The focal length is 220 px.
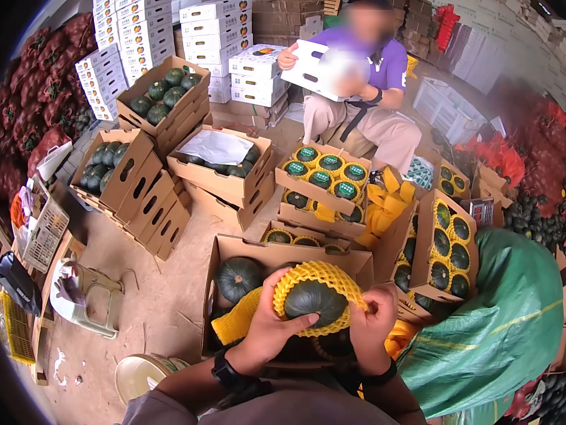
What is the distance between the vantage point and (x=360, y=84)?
65.8cm

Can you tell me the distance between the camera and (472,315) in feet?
1.180

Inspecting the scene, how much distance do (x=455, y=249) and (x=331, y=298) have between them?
566 mm

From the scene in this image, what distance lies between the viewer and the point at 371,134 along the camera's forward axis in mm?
921

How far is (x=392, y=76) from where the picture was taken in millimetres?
670

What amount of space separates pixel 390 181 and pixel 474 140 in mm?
1295

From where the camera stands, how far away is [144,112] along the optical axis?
24.19 inches

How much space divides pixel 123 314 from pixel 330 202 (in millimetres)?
1011

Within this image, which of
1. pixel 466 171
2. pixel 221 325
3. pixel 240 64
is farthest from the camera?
pixel 466 171

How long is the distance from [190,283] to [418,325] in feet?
2.878

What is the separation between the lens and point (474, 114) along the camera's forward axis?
1268mm

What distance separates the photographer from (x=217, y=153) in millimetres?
767

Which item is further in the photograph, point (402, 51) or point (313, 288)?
point (402, 51)

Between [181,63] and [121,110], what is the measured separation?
0.333 m

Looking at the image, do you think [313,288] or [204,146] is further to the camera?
[204,146]

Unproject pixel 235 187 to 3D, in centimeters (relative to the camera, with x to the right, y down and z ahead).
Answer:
(-16.0, -8.1, 71.2)

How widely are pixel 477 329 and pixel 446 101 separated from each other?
1.753m

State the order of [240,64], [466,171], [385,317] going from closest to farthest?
1. [385,317]
2. [240,64]
3. [466,171]

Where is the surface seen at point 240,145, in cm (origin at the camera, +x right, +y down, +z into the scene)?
(-16.6, -25.4, 80.1)

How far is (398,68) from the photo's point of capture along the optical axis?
0.631 m

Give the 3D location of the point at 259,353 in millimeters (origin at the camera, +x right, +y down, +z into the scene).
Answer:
(-36, 188, 247)

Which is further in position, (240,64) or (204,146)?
(240,64)

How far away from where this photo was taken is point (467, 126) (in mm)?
1157
